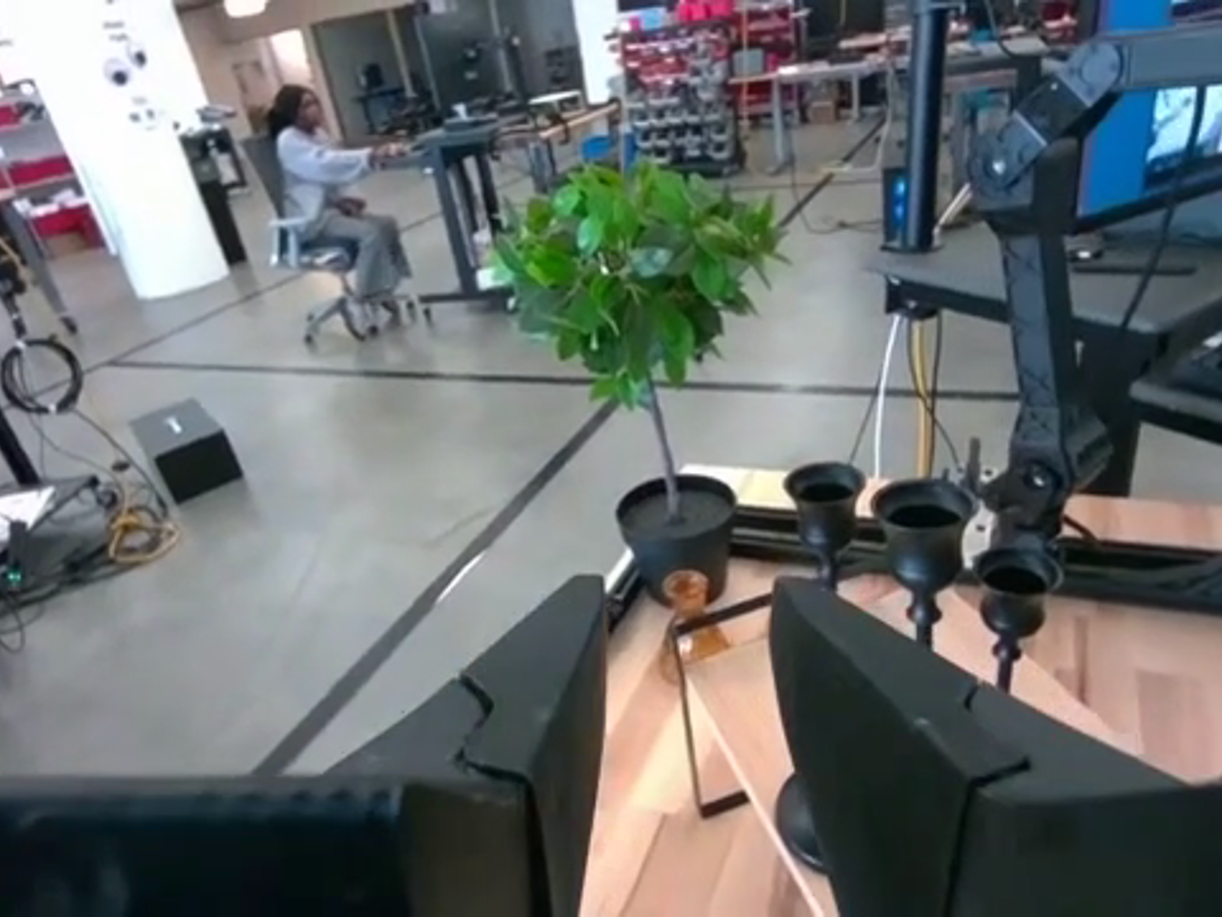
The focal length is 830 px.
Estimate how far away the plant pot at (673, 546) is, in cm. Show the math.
Actual span ≈ 10.1 cm
Edge pixels: (625, 538), (729, 538)
Apparent span = 729 − 625 = 104 px
Depth = focal length × actual span ÷ apparent span = 830 × 10.1 ÷ 104 = 80.6 cm
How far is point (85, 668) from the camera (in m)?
2.347
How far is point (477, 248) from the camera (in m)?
4.616
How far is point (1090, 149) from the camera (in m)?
0.938
